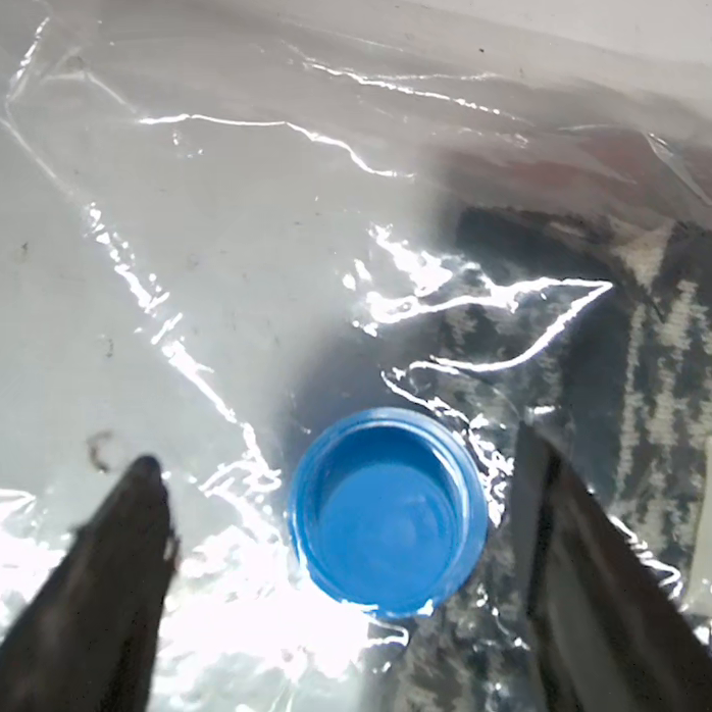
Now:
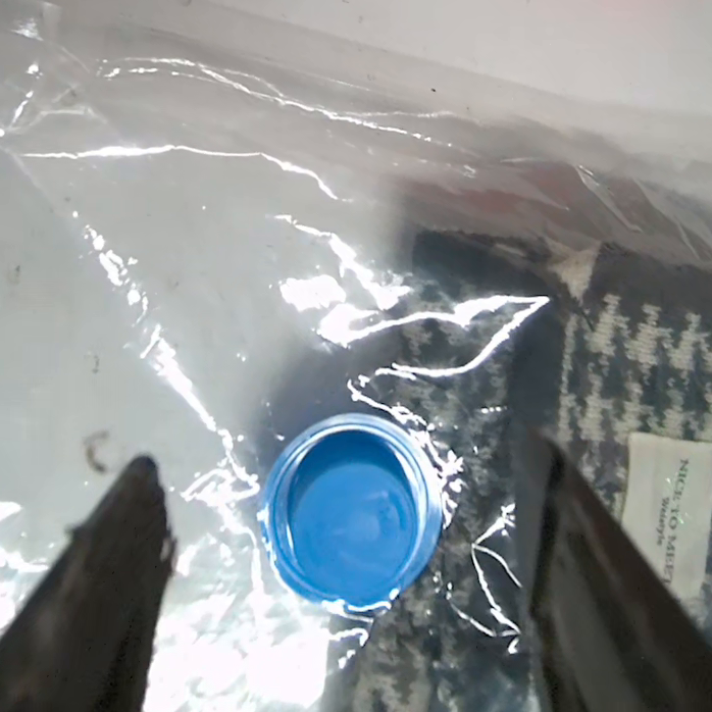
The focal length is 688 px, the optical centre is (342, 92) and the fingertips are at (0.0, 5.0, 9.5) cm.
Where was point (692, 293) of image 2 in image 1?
out of view
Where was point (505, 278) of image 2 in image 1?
[560, 262]
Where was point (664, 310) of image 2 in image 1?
out of view
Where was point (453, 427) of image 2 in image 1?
[500, 426]
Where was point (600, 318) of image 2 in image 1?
[673, 308]
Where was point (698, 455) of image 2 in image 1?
out of view
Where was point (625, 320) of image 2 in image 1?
[704, 310]
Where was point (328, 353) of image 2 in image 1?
[360, 341]
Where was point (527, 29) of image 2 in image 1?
out of view
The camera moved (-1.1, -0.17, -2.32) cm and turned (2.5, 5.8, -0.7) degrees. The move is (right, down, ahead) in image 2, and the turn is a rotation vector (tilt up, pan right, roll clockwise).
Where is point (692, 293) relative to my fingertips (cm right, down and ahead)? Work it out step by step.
Match in image 1: out of view, so can't triangulate
Estimated depth ~ 24.3 cm
Right of the camera ~ 12.3 cm
Down from the camera ~ 6.6 cm
Offset = (right, down, depth) - fingertips = (12.3, 6.6, 24.3) - (0.0, 5.0, 9.5) = (12.3, 1.6, 14.8) cm
Between the fingers? no
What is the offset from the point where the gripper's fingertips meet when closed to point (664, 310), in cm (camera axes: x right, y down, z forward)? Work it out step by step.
Match in image 1: out of view, so can't triangulate
Estimated depth ~ 23.7 cm
Right of the camera ~ 11.1 cm
Down from the camera ~ 7.0 cm
Offset = (right, down, depth) - fingertips = (11.1, 7.0, 23.7) - (0.0, 5.0, 9.5) = (11.1, 2.0, 14.2) cm
Between the fingers? no
